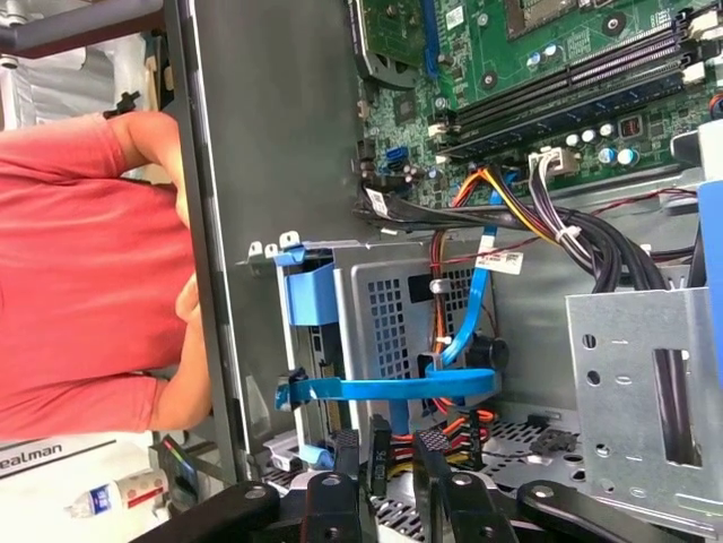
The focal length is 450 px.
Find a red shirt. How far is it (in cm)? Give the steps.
Location: (96, 260)
Endpoints: (96, 117), (96, 430)
Size in pixels = 430 - 117 = 313 px
Physical size ~ 50.2 cm
Distance from the camera = focal length * physical size / size in pixels = 450 * 50.2 / 313 = 72.2 cm
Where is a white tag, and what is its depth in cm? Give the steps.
Location: (505, 263)
Endpoints: (476, 260), (521, 263)
Size in pixels = sqrt((521 - 476)**2 + (263 - 260)**2) = 45 px
Physical size ~ 2.4 cm
Distance from the camera = focal length * physical size / size in pixels = 450 * 2.4 / 45 = 24.0 cm
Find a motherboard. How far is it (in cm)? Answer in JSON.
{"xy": [501, 82], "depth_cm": 28.8}
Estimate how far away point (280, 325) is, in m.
0.305
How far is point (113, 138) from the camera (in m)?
0.721
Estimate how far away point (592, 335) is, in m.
0.122
